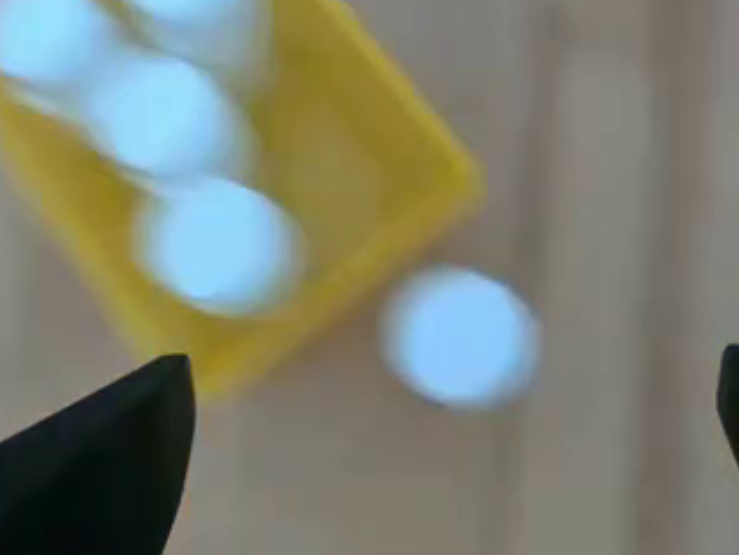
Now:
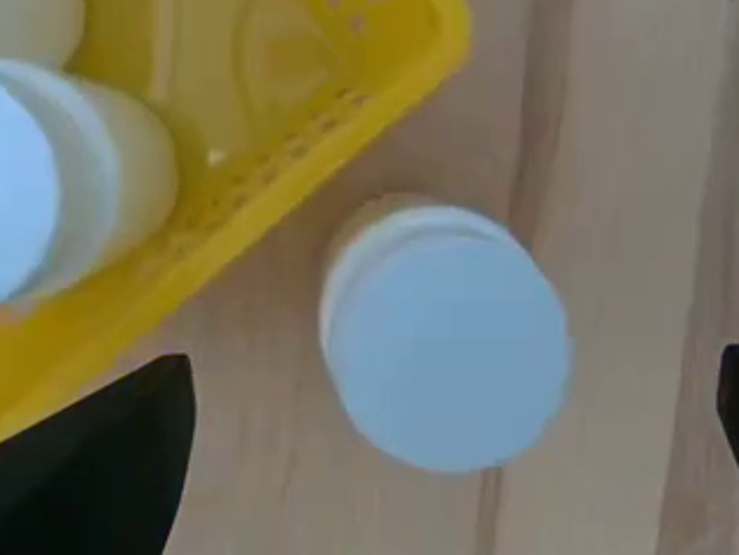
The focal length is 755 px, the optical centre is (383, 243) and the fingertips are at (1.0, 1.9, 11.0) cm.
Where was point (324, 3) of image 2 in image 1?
[385, 154]
